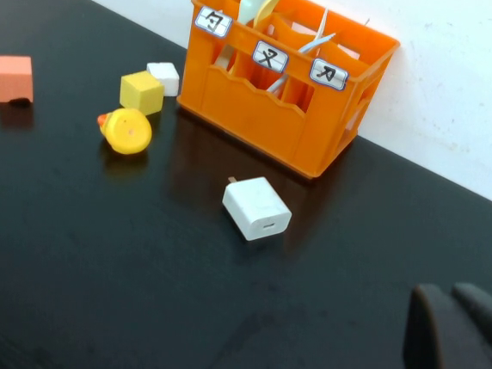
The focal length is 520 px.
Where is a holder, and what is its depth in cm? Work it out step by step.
Position in the image: (258, 116)
Opposite edges: (191, 27), (364, 115)
Size in pixels = sqrt((364 - 191)^2 + (115 - 27)^2) = 194 px
Real size: about 22.2 cm
Depth = focal length * real size / size in pixels = 520 * 22.2 / 194 = 59.5 cm
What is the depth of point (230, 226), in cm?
49.2
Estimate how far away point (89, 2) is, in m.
0.753
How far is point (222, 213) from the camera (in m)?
0.503
